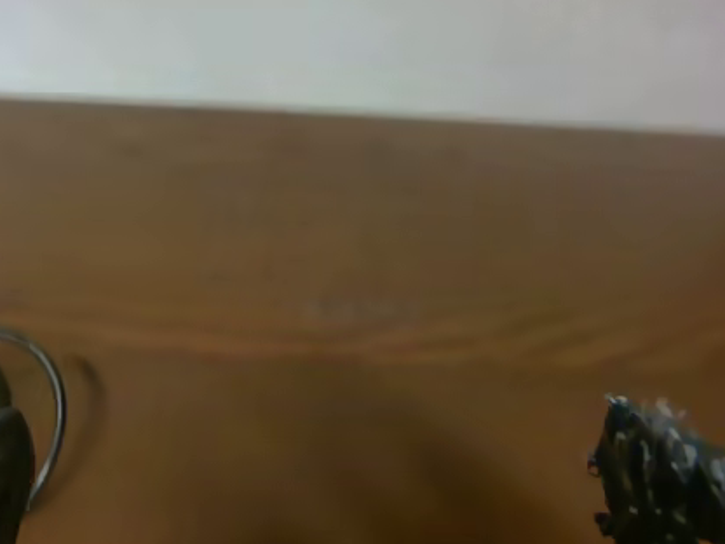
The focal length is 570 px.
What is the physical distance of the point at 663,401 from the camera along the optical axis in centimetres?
32.8

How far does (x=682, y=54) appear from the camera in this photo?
0.593 meters

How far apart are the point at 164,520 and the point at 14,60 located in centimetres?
48.8

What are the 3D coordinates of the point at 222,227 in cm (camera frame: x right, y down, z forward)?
(-10.3, -3.2, 40.5)

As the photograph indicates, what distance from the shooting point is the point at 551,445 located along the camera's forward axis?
0.294 m

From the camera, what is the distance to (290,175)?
474 mm

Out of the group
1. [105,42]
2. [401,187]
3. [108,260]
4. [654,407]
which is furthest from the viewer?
[105,42]

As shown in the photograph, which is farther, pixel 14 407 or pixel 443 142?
pixel 443 142

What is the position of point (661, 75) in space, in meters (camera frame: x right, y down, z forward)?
(0.302, -0.200, 0.604)

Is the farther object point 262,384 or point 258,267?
point 258,267

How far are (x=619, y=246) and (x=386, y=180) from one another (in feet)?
0.617

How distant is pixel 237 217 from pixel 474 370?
205 mm

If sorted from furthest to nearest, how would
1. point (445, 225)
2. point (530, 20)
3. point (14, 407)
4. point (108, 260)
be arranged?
point (530, 20) → point (445, 225) → point (108, 260) → point (14, 407)

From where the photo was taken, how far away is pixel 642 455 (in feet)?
0.289

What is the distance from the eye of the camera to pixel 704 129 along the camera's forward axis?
647mm

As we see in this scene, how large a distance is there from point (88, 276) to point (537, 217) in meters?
0.342

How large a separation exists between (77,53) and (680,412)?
56.2cm

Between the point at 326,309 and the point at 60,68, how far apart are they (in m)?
0.391

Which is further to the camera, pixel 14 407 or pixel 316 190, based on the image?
pixel 316 190

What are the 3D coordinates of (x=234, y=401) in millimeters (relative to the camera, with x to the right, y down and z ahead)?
(-66, 66, 286)

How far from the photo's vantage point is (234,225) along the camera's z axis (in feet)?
1.340

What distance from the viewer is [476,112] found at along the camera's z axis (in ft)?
1.968

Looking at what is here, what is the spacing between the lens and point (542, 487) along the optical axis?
0.899 feet
